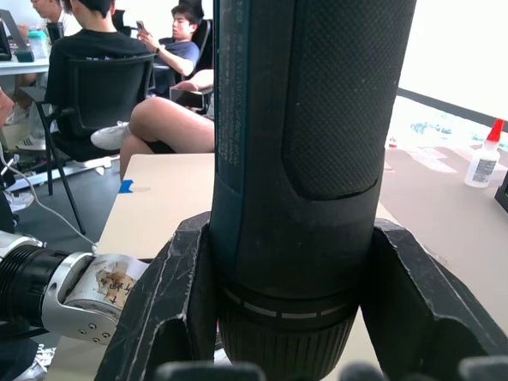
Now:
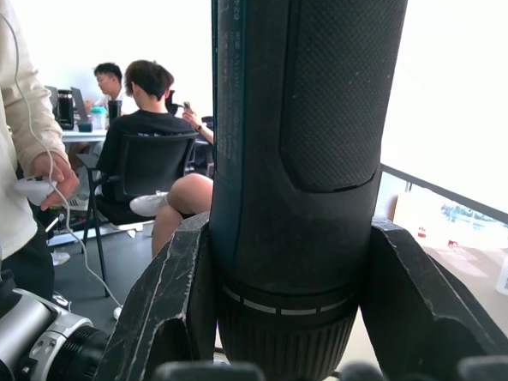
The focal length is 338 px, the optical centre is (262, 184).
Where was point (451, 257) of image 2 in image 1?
[421, 157]
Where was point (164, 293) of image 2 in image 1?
on the gripper
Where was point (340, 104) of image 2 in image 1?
on the gripper
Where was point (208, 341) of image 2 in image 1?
on the gripper
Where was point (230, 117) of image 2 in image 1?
on the gripper
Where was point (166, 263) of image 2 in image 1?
on the gripper
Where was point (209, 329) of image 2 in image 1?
on the gripper
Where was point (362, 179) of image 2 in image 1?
on the gripper
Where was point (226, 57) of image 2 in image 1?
on the gripper
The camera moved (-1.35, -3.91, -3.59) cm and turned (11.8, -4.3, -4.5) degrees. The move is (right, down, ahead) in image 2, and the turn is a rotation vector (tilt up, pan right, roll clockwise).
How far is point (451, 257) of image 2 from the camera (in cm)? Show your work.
In image 1: (421, 157)
Lens distortion: small
With the camera's turn undone = (421, 157) rotated by (-11.8, 4.3, 4.5) degrees = (454, 241)
Shift in y = 241 - 257 = -16 px
Pixels from centre = 241 - 184 = 57 px
Depth = (focal length × move down - pixels from centre × move ahead) / shift = (338 × (-3.91) - 57 × (-3.59)) / (-16) = (-1321.58 - (-204.63)) / (-16) = -1116.95 / (-16) = 69.8 cm
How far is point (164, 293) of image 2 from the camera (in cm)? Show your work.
In image 1: it moves with the camera, so can't triangulate
Depth by eye ≈ 6.1 cm
